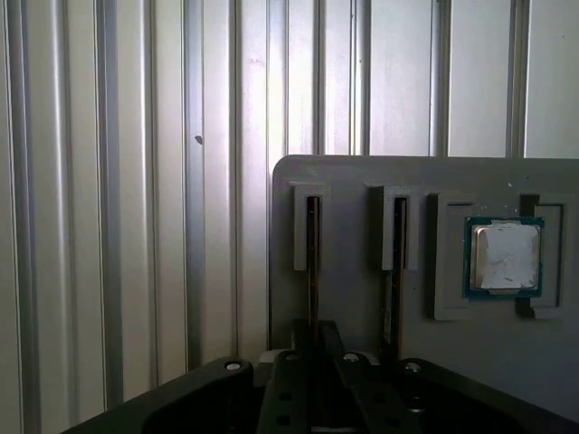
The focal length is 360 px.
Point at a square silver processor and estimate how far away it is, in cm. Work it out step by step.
Pixel: (505, 246)
Endpoints: (504, 291), (506, 220)
Span in pixels = sqrt((506 - 504)^2 + (291 - 220)^2) = 71 px
Physical span: about 3.2 cm
Depth = focal length * physical span / span in pixels = 360 * 3.2 / 71 = 16.2 cm
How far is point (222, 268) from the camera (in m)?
0.17
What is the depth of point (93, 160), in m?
0.17
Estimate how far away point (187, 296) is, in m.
0.17
